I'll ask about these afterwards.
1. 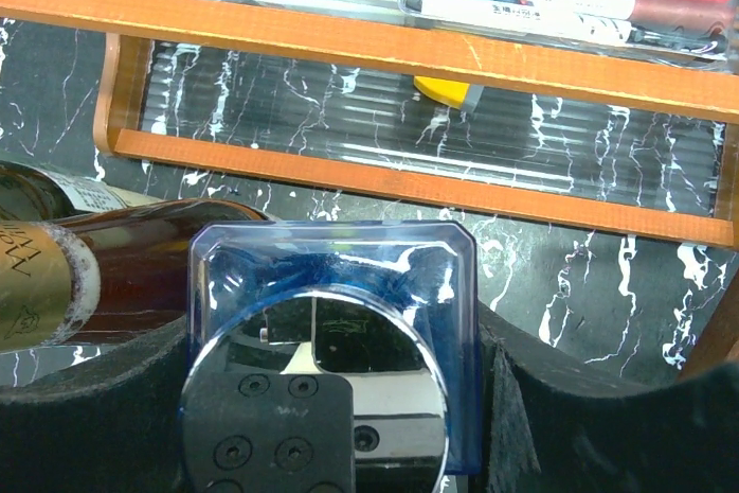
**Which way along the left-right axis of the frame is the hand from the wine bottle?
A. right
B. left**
A

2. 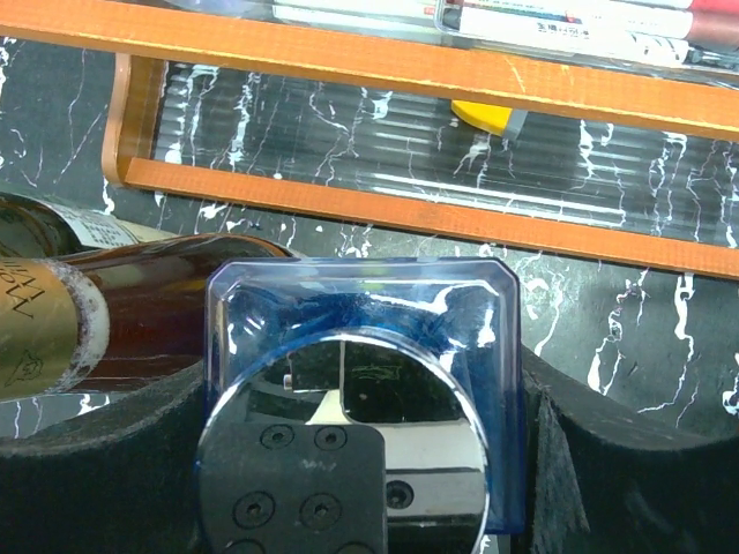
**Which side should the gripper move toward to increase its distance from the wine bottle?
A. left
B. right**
B

